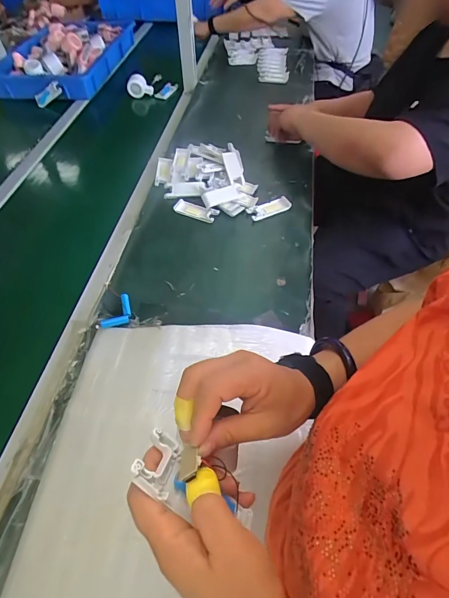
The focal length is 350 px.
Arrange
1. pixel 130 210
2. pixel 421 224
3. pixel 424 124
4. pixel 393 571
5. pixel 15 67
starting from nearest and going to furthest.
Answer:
pixel 393 571 < pixel 424 124 < pixel 130 210 < pixel 421 224 < pixel 15 67

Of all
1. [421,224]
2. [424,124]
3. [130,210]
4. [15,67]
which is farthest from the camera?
[15,67]

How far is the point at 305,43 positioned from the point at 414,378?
159.6 cm

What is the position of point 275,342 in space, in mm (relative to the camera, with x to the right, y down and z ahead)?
(91, 76, 612)

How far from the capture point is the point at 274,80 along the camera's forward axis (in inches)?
48.97

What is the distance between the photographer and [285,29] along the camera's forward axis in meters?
1.39

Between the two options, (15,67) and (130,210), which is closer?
(130,210)

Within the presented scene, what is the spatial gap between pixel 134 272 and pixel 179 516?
0.56 metres

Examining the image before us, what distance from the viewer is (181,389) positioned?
261mm

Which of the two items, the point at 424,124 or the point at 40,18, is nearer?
the point at 424,124

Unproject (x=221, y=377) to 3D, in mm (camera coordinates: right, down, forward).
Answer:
(-2, 57, 252)

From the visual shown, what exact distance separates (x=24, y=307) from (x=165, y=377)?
472mm

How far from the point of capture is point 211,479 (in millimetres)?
229

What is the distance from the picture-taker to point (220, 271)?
72.4 cm

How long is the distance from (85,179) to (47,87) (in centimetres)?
31.9

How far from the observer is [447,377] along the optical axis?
0.704 ft

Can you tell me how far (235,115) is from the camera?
3.555 ft

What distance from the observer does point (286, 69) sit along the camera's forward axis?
4.148 feet

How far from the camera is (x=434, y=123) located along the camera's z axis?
686 mm

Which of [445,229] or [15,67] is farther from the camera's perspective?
[15,67]

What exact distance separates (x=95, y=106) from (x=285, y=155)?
67.2 centimetres

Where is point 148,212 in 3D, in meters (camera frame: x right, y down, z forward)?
(-0.177, -0.202, 0.815)

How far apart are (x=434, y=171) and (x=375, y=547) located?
75.8 centimetres
